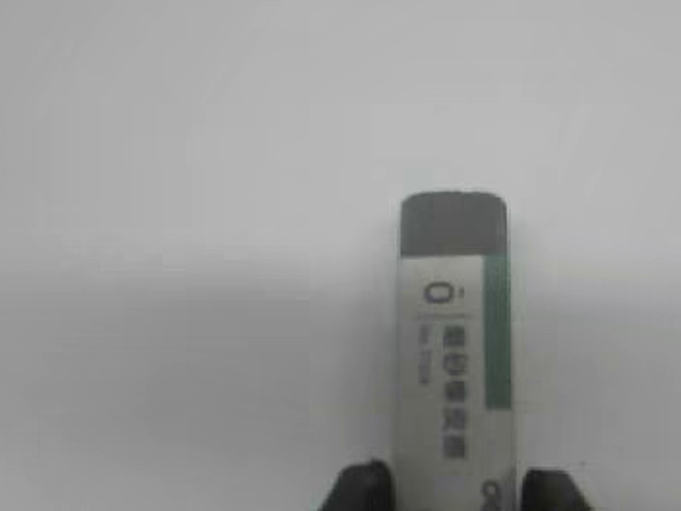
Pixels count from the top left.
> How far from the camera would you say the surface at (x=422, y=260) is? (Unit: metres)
Approx. 0.129 metres.
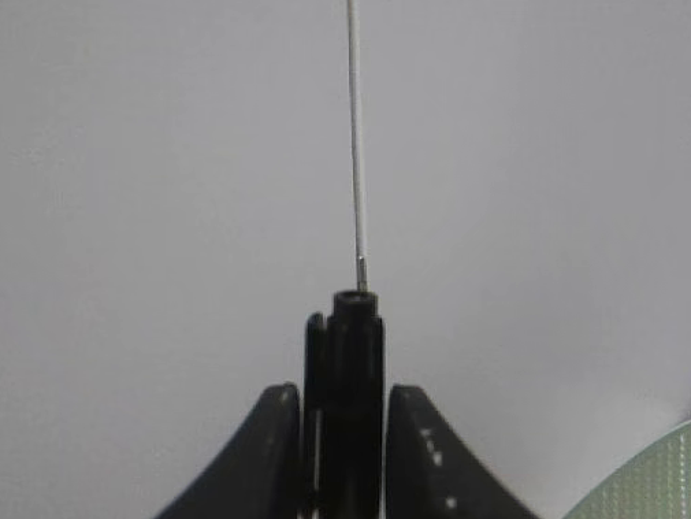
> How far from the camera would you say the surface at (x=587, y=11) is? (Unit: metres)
Approx. 0.393 metres.
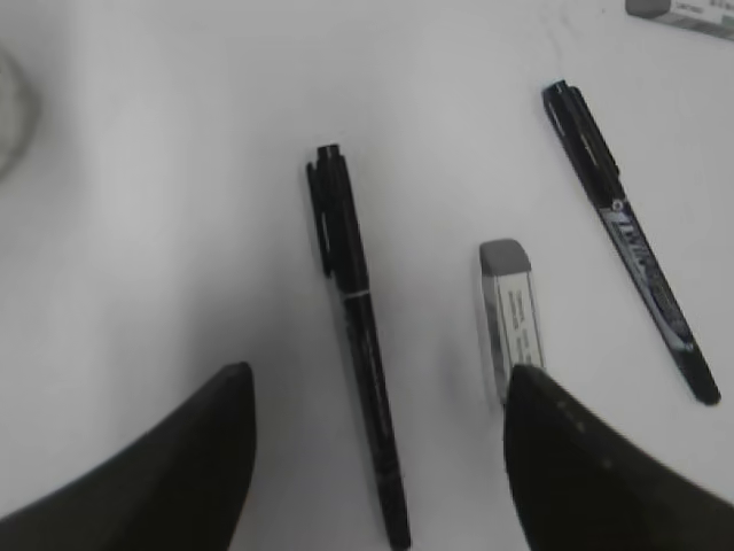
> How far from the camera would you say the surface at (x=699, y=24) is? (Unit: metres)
Approx. 0.218 metres.
